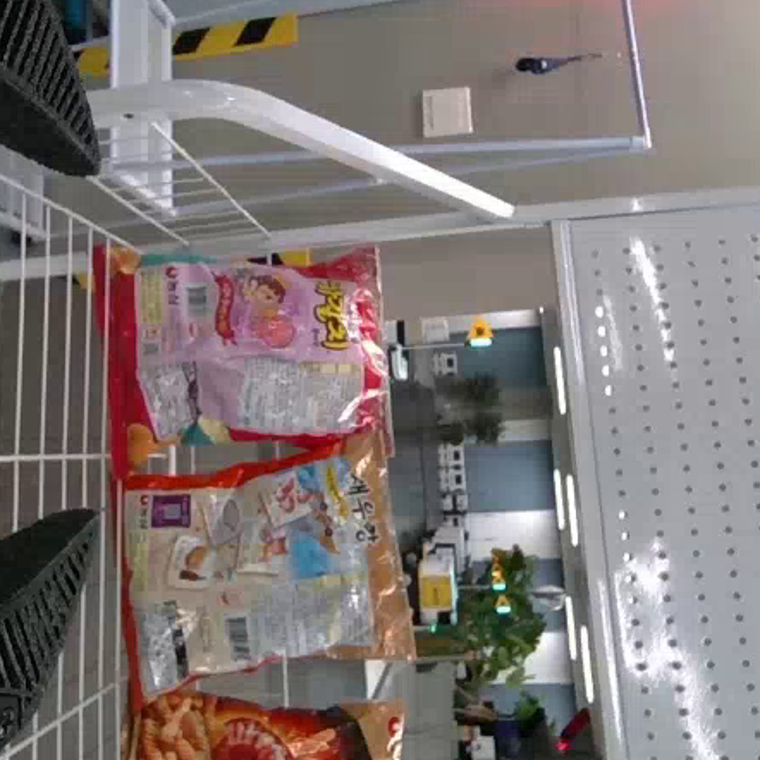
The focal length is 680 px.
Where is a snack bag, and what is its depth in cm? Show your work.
Location: (258, 563)
Opposite edges: (125, 594), (396, 546)
Size in pixels = sqrt((396 - 125)^2 + (594 - 546)^2) = 275 px
True size ≈ 20.0 cm
Distance = focal length * true size / size in pixels = 680 * 20.0 / 275 = 49.5 cm
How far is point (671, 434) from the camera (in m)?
0.523
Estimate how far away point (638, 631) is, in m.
0.504
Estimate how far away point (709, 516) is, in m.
0.511
